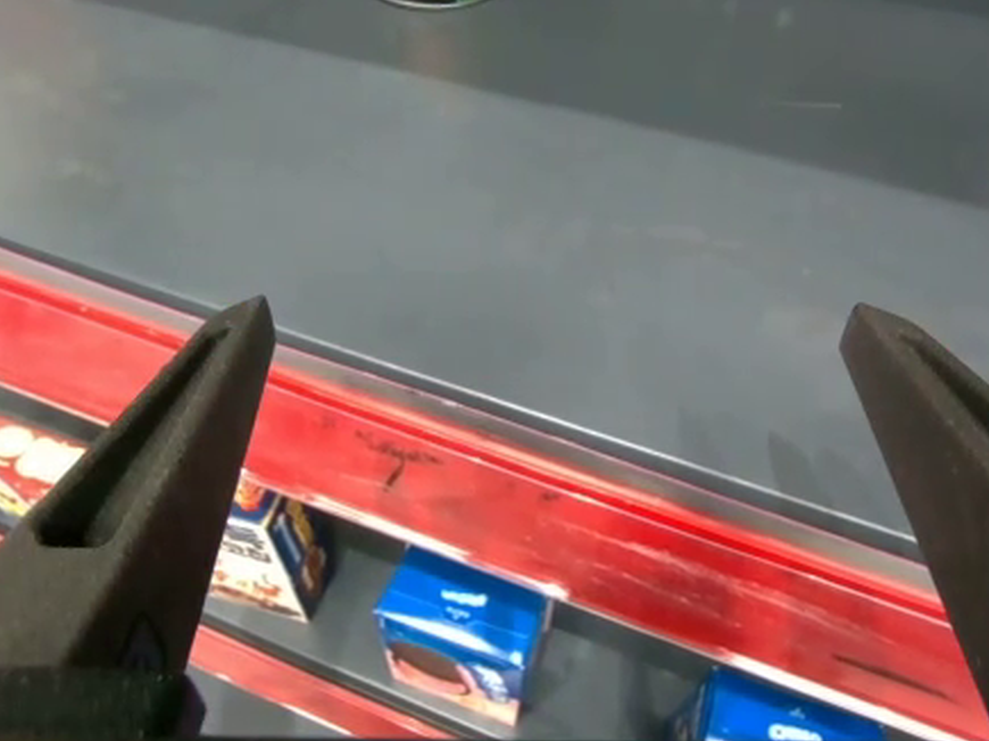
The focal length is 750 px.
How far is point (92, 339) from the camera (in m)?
0.22
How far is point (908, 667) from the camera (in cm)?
18.1
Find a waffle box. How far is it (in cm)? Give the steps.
Position in the image: (460, 619)
Edge pixels: (380, 602), (533, 662)
Span in the image = sqrt((533 - 380)^2 + (662 - 602)^2) = 164 px
Physical span ≈ 9.7 cm
Distance from the camera = focal length * physical span / span in the image = 750 * 9.7 / 164 = 44.4 cm
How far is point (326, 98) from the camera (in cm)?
28.4
